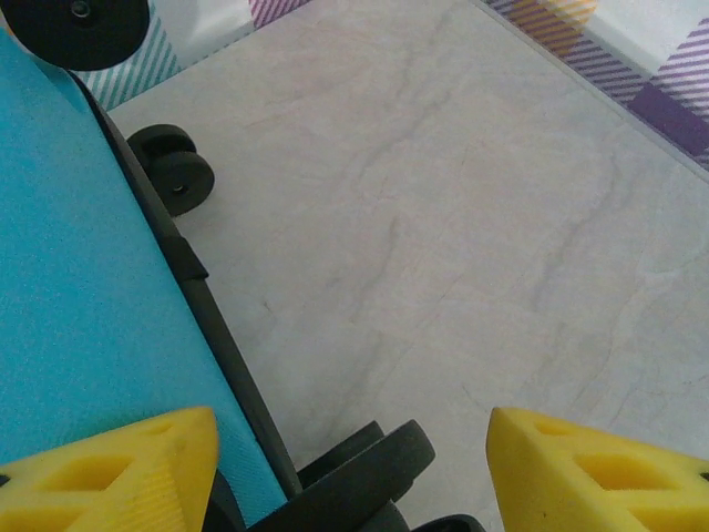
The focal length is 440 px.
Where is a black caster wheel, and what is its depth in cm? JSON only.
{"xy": [181, 176], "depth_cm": 31.4}
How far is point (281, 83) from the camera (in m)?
0.401
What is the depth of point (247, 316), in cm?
31.8
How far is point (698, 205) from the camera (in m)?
0.369
